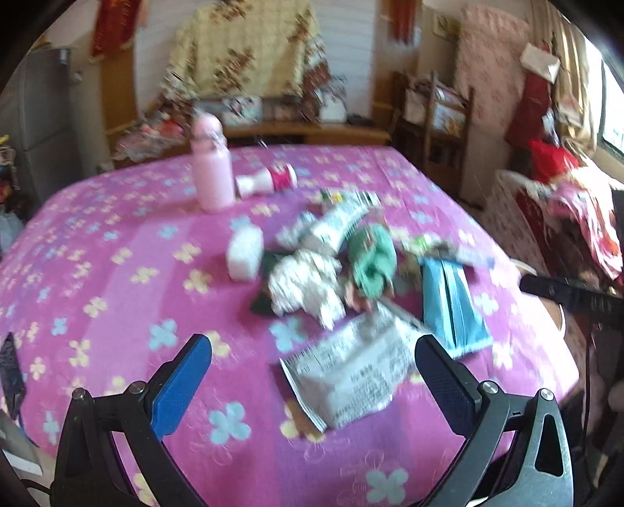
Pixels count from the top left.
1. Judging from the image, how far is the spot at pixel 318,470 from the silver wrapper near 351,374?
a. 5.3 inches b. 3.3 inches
b
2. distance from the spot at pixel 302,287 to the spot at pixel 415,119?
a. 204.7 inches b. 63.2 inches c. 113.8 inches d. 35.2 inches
b
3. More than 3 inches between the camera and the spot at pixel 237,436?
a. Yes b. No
a
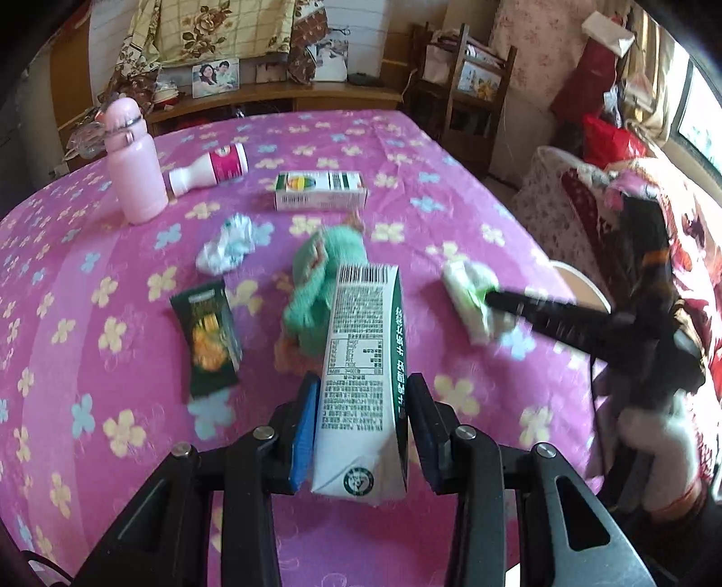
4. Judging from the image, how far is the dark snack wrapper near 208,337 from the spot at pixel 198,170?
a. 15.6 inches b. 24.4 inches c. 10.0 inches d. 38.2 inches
c
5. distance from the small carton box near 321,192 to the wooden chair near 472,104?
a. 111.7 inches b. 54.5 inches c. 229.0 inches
b
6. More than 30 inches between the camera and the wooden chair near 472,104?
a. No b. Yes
b
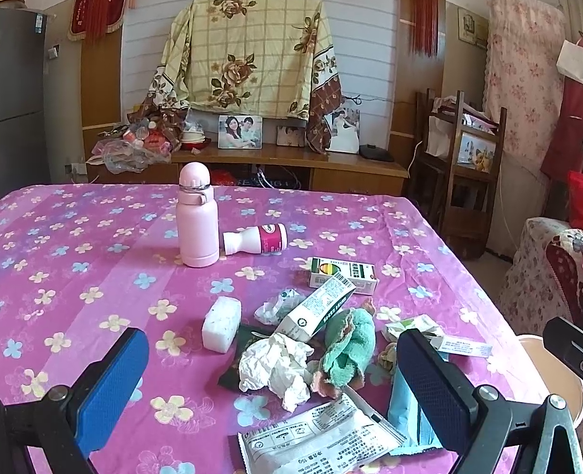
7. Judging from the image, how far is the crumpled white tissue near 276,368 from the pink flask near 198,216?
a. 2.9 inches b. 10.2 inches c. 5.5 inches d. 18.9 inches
b
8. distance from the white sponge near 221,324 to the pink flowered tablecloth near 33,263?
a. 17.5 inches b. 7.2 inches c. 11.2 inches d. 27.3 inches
a
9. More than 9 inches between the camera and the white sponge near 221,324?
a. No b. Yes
b
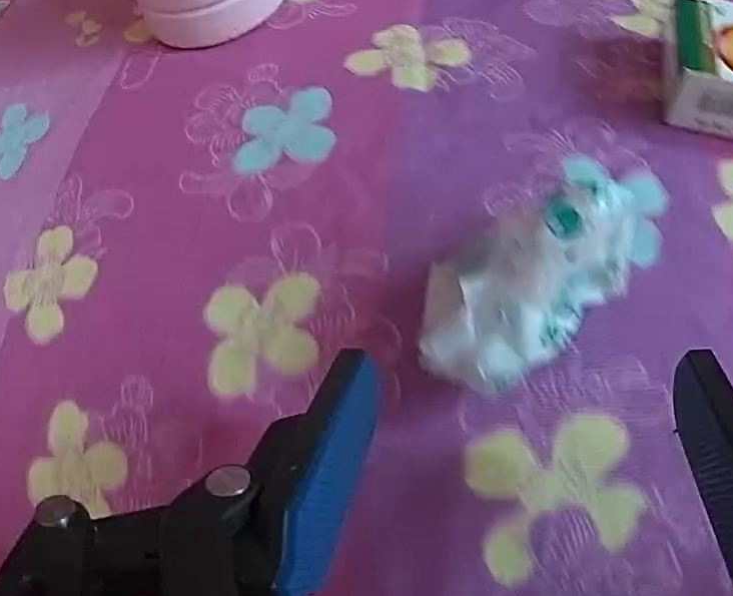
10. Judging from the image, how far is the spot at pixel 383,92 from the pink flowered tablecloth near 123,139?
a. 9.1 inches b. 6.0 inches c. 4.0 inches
c
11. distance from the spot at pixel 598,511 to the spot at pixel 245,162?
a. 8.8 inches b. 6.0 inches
b
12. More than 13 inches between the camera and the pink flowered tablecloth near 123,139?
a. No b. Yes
a
